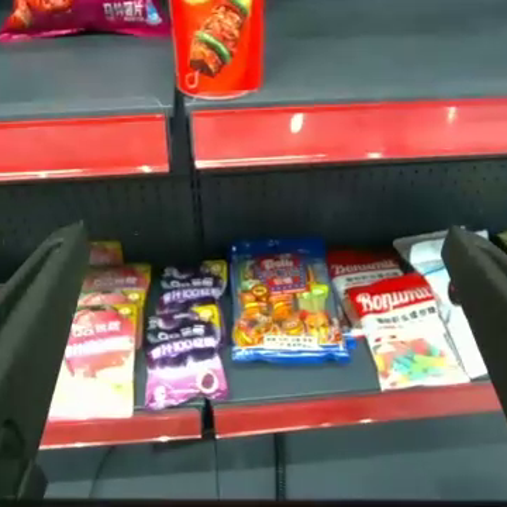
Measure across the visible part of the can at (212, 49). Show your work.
Real size ≈ 6.3 cm
Edges: (173, 49), (262, 49)
Apparent size = 262 − 173 = 89 px
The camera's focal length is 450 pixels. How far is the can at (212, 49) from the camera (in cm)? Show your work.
Depth = focal length × real size ÷ apparent size = 450 × 6.3 ÷ 89 = 31.9 cm
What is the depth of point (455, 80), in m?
0.336
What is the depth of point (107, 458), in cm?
93.1
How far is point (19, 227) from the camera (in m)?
0.723
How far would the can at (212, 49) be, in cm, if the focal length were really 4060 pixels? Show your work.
Depth = focal length × real size ÷ apparent size = 4060 × 6.3 ÷ 89 = 287.4 cm
